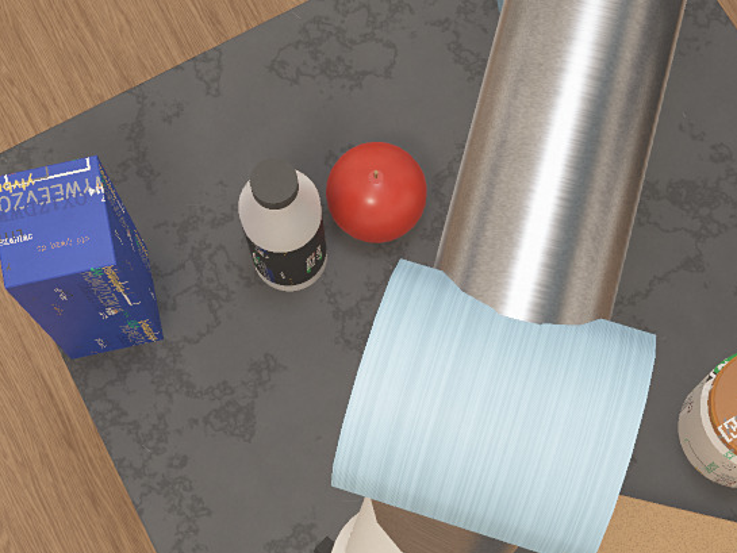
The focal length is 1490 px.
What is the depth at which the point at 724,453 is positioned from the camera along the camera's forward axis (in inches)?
37.83

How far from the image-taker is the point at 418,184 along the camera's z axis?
1.043 m

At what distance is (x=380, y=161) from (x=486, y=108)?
45.2 cm

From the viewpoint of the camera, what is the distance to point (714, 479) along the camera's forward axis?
1.025 meters

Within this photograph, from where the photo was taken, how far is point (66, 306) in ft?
3.084

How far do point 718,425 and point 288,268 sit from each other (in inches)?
11.88

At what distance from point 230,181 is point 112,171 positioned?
0.292ft

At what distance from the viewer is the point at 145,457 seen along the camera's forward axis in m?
1.047

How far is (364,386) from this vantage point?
0.537 m

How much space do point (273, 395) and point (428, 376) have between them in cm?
53.2

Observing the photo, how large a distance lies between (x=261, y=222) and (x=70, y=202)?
128 mm

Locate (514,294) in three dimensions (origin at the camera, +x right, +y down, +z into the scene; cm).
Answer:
(5.4, 0.6, 55.2)

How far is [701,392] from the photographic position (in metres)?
0.975

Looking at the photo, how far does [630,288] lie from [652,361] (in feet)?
1.767

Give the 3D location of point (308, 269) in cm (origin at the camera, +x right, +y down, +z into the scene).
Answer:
(-4.2, -0.5, 104.3)

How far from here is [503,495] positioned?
540mm

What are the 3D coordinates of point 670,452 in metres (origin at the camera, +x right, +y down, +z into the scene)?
(0.209, 0.122, 1.044)

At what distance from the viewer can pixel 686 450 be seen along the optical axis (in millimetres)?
1031
